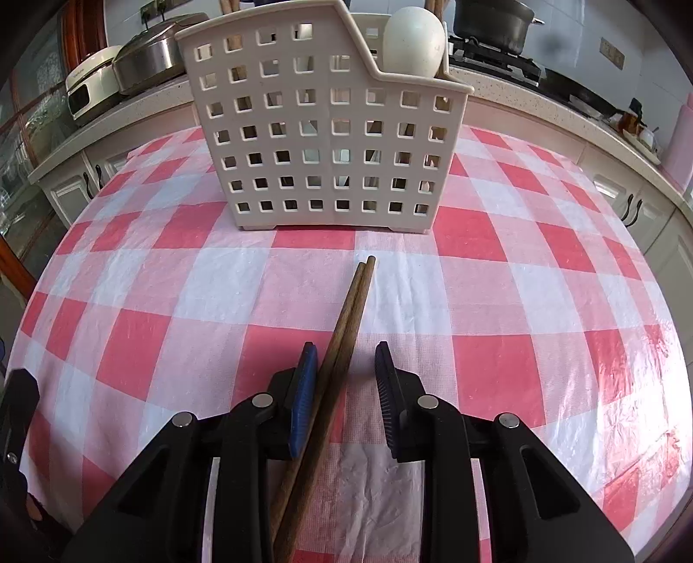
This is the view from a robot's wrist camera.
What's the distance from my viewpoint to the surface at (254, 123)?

The depth is 11.8 cm.

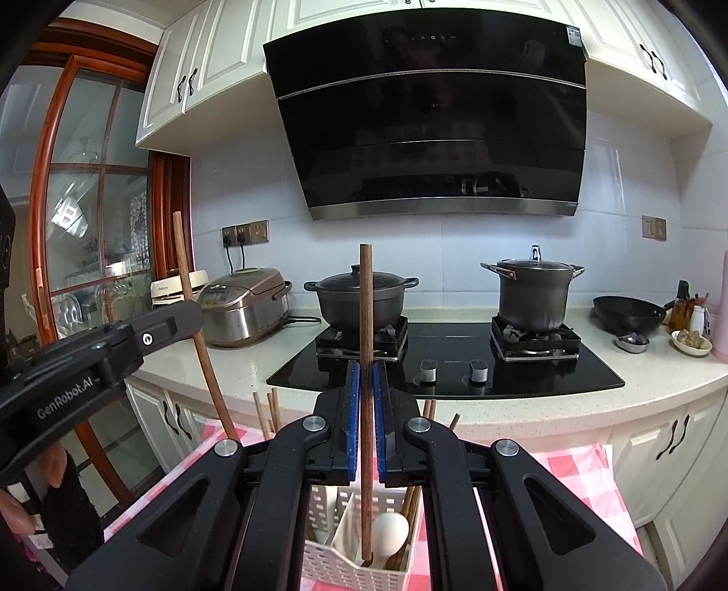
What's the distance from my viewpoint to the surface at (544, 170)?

The depth is 64.6 cm.

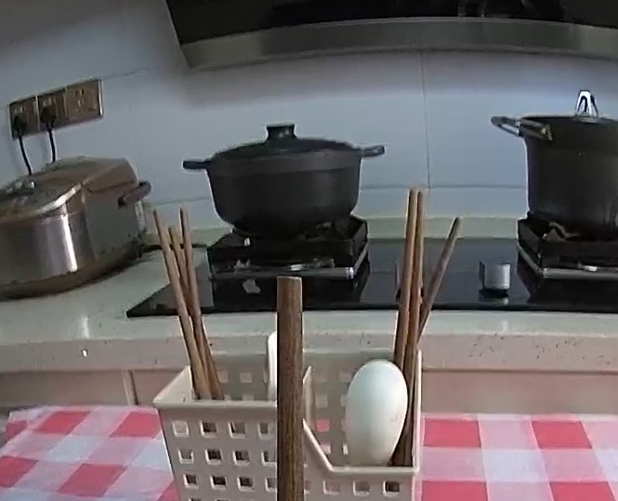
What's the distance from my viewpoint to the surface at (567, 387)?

The depth is 54.2 cm.

